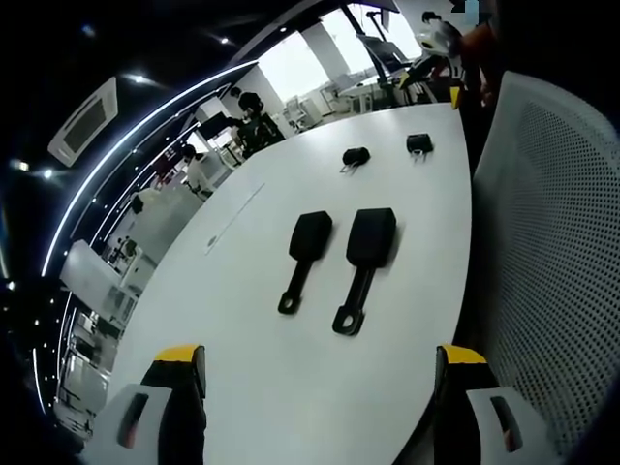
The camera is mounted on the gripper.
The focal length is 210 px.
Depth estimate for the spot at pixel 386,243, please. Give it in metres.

0.226

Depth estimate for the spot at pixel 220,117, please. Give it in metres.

2.937

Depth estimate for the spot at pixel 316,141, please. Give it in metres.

0.670

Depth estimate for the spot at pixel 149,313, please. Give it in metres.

0.526

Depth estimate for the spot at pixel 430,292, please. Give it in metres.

0.185

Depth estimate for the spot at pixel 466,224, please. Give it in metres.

0.206

